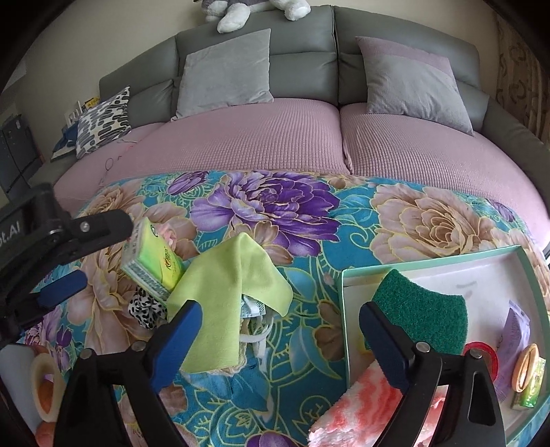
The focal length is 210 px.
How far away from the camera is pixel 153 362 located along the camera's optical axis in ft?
0.19

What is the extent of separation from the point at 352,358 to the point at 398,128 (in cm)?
54.1

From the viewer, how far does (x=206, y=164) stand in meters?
0.39

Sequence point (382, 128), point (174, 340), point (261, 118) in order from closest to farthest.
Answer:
point (174, 340)
point (382, 128)
point (261, 118)

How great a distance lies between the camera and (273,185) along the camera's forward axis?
305mm

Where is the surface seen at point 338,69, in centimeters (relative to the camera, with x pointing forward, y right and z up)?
(61.8, 24.2, 70.6)

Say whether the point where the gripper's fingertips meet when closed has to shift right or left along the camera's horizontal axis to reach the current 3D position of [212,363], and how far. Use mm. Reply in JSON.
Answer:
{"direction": "left", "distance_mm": 40}

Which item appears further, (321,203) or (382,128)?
(382,128)

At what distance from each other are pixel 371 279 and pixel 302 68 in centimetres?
83.9

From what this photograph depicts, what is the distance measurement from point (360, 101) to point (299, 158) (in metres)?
0.56

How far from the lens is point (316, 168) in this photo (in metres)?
0.37

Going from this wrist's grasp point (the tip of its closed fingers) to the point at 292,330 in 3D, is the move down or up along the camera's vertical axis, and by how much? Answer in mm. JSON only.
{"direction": "down", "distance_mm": 41}

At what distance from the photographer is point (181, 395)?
0.14m

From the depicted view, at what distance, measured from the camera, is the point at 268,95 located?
60.5cm

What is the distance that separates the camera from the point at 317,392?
0.14 m

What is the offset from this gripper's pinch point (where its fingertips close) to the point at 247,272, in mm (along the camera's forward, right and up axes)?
(34, -26, 14)

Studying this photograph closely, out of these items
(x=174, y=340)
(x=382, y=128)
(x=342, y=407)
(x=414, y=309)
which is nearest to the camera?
(x=174, y=340)

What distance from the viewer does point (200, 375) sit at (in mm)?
154

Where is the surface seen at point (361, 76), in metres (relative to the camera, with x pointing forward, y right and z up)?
(0.584, 0.320, 0.646)

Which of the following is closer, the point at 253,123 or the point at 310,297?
the point at 310,297

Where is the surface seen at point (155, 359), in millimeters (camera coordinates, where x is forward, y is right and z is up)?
(60, -46, -43)

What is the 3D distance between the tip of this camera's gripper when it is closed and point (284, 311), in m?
0.05

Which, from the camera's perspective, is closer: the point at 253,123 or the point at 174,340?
the point at 174,340

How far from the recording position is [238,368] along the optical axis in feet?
0.50

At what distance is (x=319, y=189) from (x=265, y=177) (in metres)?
0.09

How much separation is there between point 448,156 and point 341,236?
0.38m

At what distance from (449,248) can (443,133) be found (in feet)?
1.51
